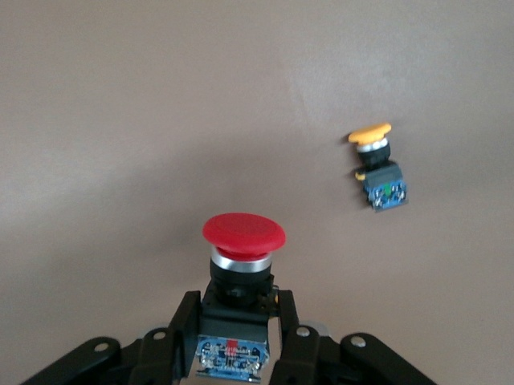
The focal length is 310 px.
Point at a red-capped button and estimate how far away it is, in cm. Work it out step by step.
Pixel: (243, 236)
Endpoints: (205, 237), (285, 237)
Size in pixels = 285 − 205 = 80 px
True size ≈ 3.7 cm
Depth = focal length × true size ÷ size in pixels = 310 × 3.7 ÷ 80 = 14.3 cm
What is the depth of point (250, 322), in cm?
14.3
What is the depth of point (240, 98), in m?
0.31
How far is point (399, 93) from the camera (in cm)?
29.6
